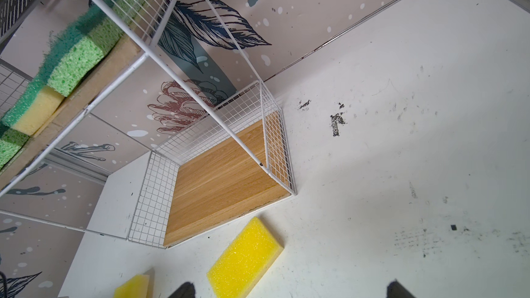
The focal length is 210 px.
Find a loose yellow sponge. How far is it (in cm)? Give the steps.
Pixel: (245, 263)
Edges: (216, 297), (269, 231)
Size in the image = √((269 - 216)² + (297 - 231)²) = 85 px
True size ≈ 11.6 cm
Depth = focal length × true size / size in the image = 210 × 11.6 / 85 = 28.7 cm
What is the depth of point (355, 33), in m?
0.437
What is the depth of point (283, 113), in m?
0.434
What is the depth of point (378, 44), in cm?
39.0
